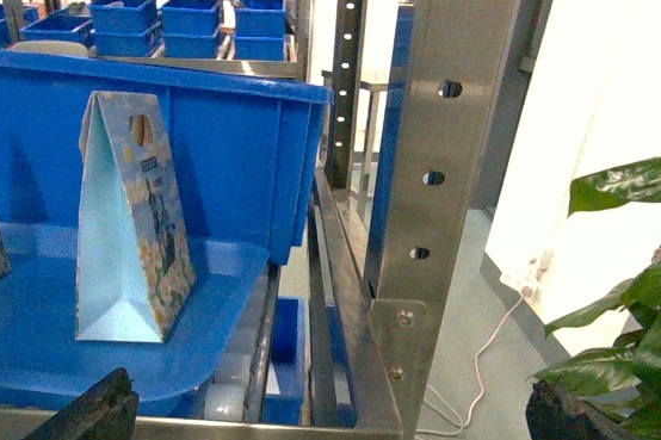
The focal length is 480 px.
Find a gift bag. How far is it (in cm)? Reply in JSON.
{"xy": [134, 264], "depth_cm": 29.9}
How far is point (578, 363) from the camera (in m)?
0.927
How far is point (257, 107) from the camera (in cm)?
41.5
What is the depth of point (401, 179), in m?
0.276
